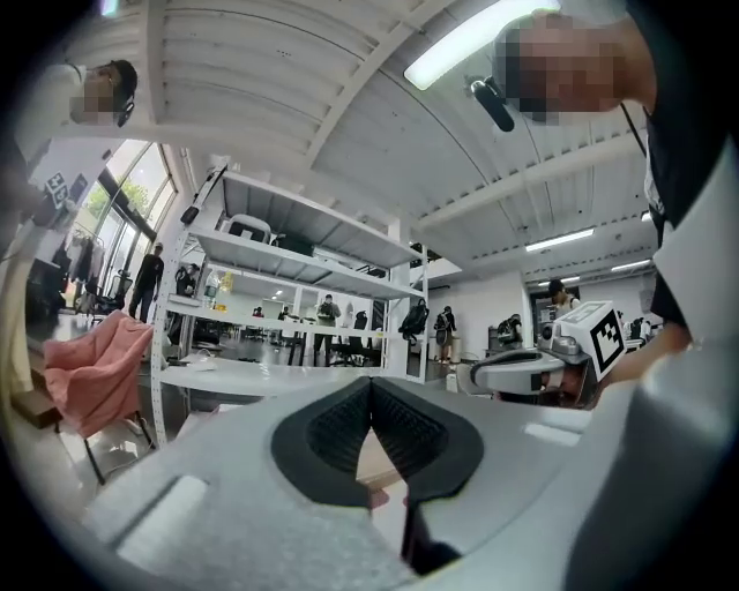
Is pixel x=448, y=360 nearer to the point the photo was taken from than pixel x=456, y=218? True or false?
false

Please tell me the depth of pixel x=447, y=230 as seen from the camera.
approx. 3.10 m

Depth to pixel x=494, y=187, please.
approx. 1.81 m

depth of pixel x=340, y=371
approx. 1.66 m

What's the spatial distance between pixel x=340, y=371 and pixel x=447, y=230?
approx. 3.07 m

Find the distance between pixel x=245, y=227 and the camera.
approx. 1.02 m

